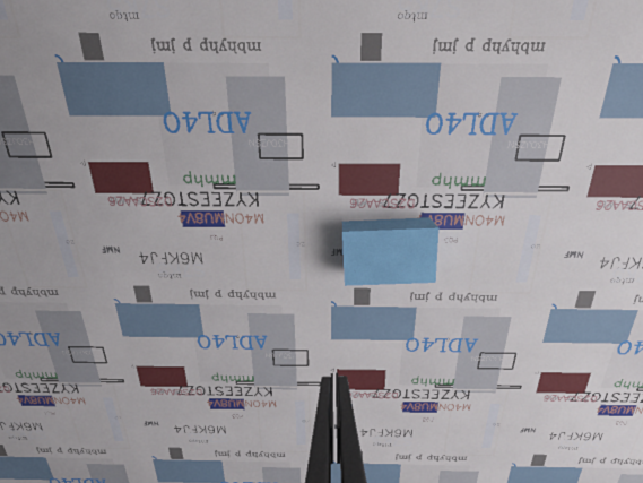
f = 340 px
hey which is further back, the block seen at (x=390, y=251) or pixel (x=631, y=398)

pixel (x=631, y=398)

How far back from the lens is pixel (x=76, y=91)?

about 7.9in

Depth reading at pixel (x=487, y=16)?

about 6.9in

